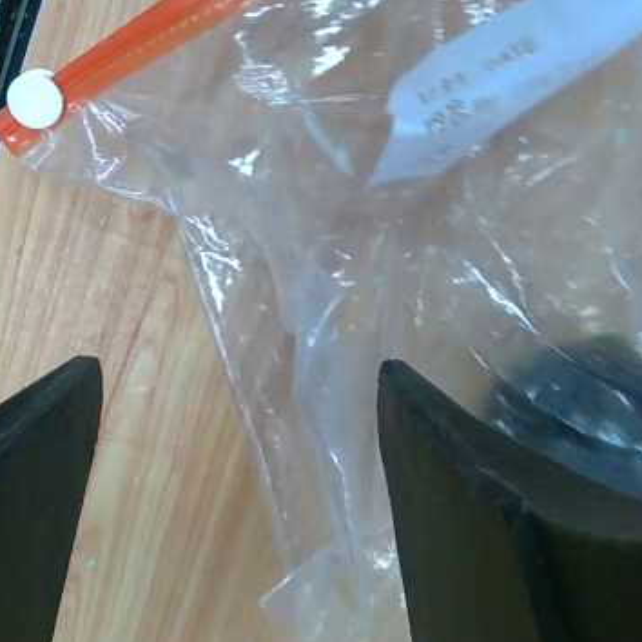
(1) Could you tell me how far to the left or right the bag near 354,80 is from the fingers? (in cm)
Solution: 3.7 right
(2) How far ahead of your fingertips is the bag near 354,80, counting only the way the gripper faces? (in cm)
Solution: 13.3
